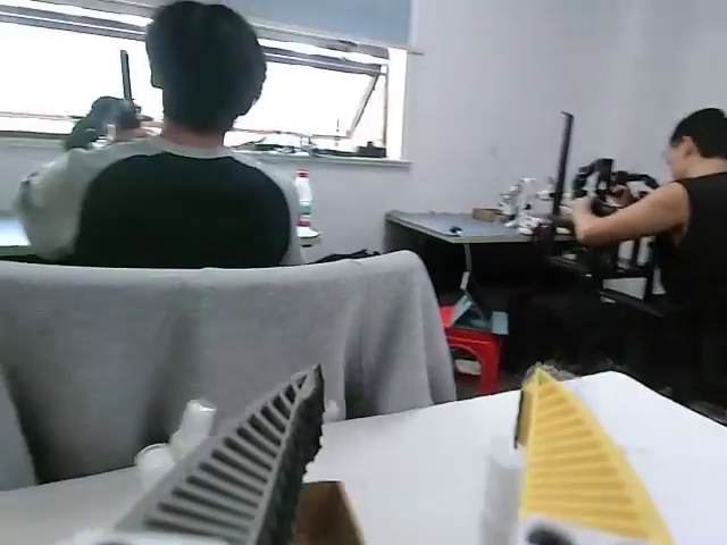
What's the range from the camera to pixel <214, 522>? Approx. 8.0 centimetres
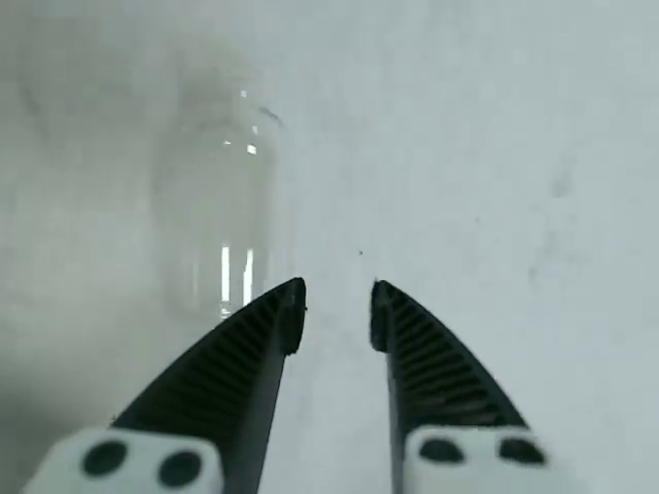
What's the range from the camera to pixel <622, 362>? Approx. 24.3 centimetres
